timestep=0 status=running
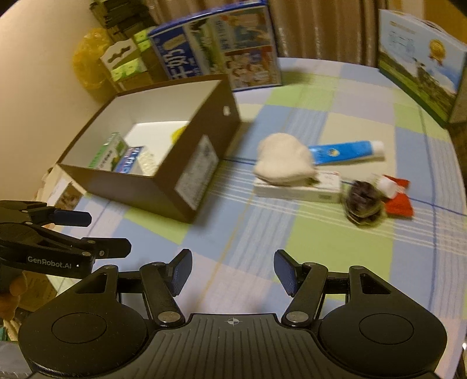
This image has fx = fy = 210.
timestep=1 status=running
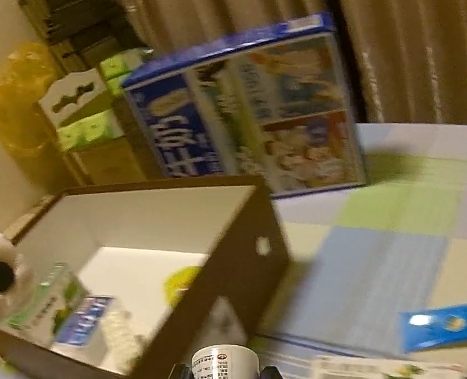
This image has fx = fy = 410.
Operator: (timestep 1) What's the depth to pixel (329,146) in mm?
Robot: Approximately 533mm.
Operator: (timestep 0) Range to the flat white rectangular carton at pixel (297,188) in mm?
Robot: 295mm.
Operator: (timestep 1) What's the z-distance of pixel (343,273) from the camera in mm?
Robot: About 432mm.
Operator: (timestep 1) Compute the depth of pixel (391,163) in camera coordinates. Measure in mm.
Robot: Close to 584mm.
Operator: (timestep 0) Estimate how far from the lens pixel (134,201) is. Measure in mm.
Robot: I'd say 353mm.
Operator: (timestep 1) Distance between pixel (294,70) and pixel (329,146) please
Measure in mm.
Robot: Looks like 113mm.
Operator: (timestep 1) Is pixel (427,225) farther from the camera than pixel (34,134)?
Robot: No.
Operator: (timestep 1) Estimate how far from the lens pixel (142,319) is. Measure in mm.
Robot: 473mm, roughly.
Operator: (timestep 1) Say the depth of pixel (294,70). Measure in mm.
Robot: 484mm.
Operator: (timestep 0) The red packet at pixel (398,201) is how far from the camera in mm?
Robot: Depth: 243mm.
